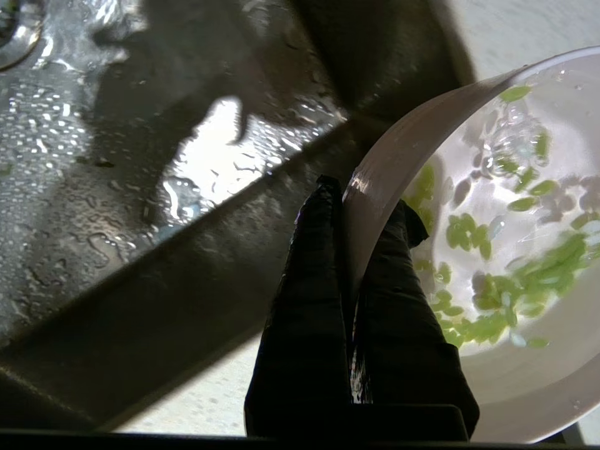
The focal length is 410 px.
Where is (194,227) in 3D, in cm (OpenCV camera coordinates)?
(-11.3, 0.3, 43.3)

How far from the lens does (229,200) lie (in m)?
0.432

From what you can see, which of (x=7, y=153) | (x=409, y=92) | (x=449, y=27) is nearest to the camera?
(x=449, y=27)

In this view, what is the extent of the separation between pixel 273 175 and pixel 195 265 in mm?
127

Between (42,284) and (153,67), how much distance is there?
24.9 cm

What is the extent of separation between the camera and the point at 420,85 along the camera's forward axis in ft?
0.900

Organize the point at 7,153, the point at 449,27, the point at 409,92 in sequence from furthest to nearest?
the point at 7,153 → the point at 409,92 → the point at 449,27

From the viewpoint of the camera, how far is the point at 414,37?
0.248 meters

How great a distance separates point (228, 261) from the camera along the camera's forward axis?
430 millimetres

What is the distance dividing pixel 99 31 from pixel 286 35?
16.3 cm

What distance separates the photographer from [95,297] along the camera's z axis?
17.08 inches

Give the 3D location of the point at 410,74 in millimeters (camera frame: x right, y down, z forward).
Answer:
(74, -101, 275)

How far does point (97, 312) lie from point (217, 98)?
0.256 metres

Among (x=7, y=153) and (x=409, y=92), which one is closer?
(x=409, y=92)

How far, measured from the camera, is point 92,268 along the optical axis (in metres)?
0.427

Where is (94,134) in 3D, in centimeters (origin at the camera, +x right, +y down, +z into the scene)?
(-19.2, -8.5, 38.1)

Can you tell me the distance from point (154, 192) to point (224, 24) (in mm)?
174

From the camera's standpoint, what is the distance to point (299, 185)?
44.2 centimetres

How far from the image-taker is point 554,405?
166mm

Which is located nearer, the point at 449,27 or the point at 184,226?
the point at 449,27

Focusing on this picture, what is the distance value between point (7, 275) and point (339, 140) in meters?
0.364

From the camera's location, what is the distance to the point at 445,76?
0.247m
